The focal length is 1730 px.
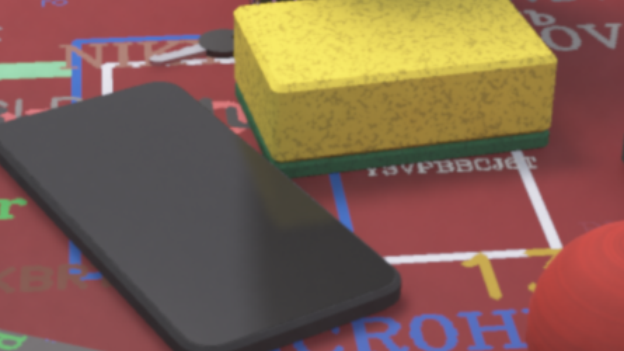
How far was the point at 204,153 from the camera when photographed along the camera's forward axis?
0.570m

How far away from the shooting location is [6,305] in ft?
1.670

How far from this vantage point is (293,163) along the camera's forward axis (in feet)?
1.869

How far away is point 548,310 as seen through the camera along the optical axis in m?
0.440

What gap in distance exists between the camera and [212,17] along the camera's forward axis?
0.676 m

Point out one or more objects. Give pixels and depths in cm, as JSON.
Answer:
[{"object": "key", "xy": [205, 47], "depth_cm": 64.8}, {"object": "phone", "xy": [192, 223], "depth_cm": 53.3}, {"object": "sponge", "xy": [391, 79], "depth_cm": 56.2}]

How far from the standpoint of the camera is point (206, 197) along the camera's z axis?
0.546m

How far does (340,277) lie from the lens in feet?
1.670

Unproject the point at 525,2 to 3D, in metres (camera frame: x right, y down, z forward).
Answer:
(0.085, -0.069, 0.692)

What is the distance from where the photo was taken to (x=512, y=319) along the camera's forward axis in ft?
1.659
